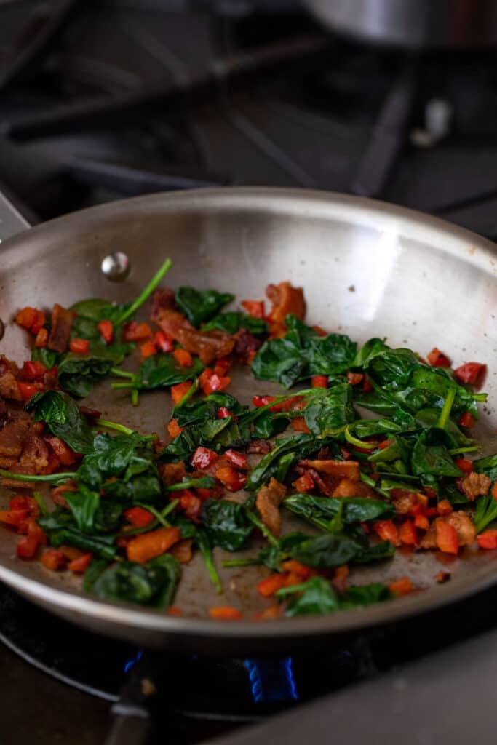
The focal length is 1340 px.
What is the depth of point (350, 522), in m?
0.59
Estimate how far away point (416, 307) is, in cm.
69.5
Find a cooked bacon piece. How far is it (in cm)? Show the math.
Position in the image: (191, 334)
Endpoints: (152, 309), (226, 355)
Size in the image = sqrt((226 - 152)^2 + (355 - 309)^2) = 87 px
Physical size: about 4.5 cm
Depth = focal length * physical size / size in the image = 1340 * 4.5 / 87 = 69.3 cm
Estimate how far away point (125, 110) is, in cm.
89.9
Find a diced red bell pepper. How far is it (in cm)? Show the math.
Position in the image: (152, 544)
Endpoints: (126, 556), (180, 531)
Size in the image = sqrt((180 - 126)^2 + (556 - 531)^2) = 60 px
Physical size: about 2.5 cm
Depth = focal length * physical size / size in the image = 1340 * 2.5 / 60 = 55.8 cm
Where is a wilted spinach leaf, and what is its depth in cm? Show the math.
Position in the image: (332, 507)
Endpoints: (283, 503), (394, 512)
Size in the image = sqrt((394 - 283)^2 + (512 - 503)^2) = 111 px
Physical size: about 4.9 cm
Depth = focal length * physical size / size in the image = 1340 * 4.9 / 111 = 59.2 cm
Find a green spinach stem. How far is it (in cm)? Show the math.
Position in the image: (146, 292)
Endpoints: (120, 323), (171, 260)
Size in the image = sqrt((171 - 120)^2 + (323 - 260)^2) = 81 px
Physical size: about 4.3 cm
Depth = focal length * physical size / size in the image = 1340 * 4.3 / 81 = 71.1 cm
